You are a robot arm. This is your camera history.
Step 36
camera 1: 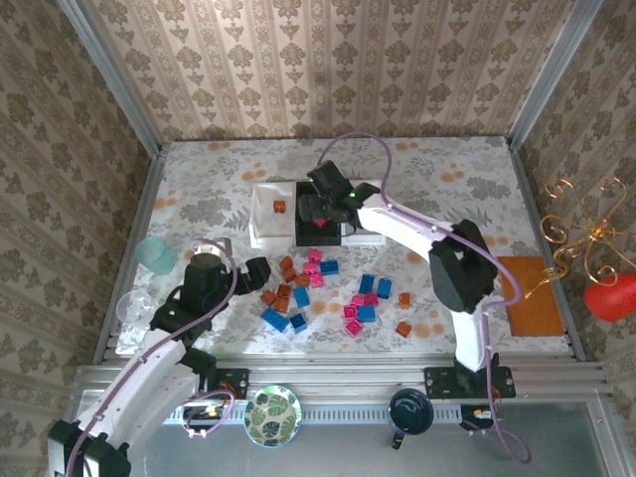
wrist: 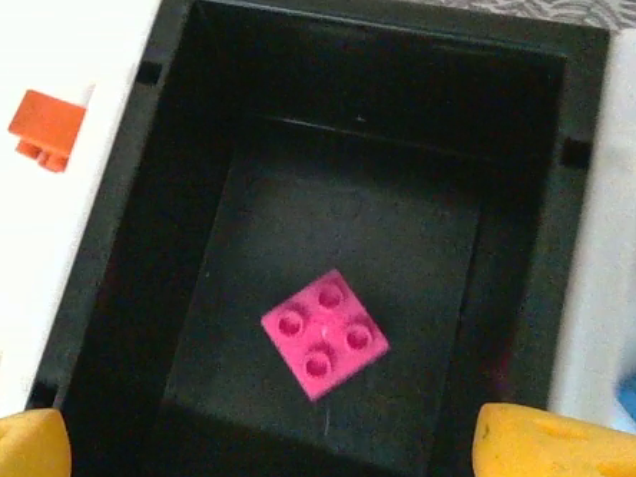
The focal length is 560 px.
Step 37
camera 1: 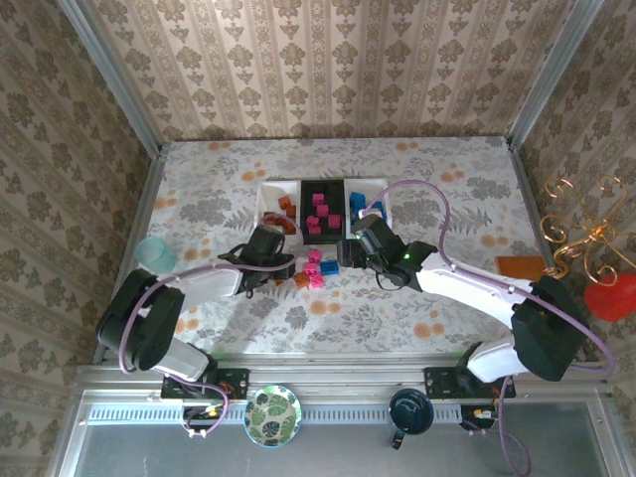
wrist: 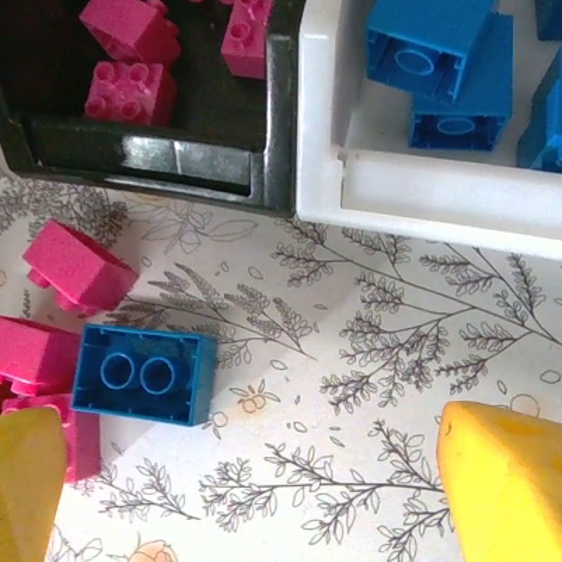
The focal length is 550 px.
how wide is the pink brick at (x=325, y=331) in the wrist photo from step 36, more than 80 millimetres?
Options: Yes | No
No
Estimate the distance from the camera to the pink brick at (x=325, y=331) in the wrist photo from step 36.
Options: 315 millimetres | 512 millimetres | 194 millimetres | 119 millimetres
194 millimetres
